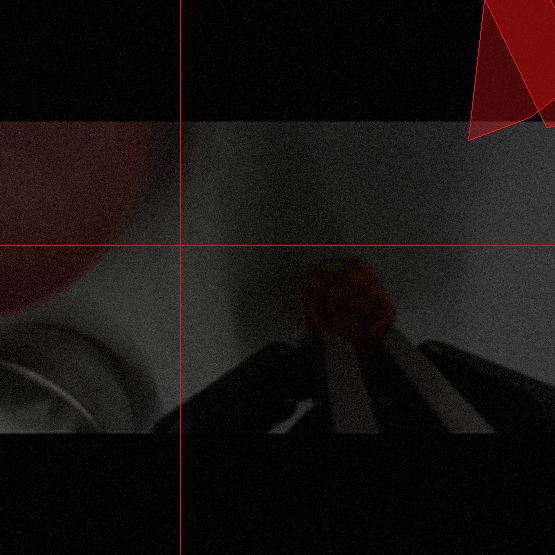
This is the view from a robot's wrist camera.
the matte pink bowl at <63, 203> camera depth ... 147 mm.
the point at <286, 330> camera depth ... 176 mm.
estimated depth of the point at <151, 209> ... 154 mm.
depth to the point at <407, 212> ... 156 mm.
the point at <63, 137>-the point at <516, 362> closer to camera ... The point at <63, 137>.
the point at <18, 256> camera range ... 134 mm.
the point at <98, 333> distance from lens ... 176 mm.
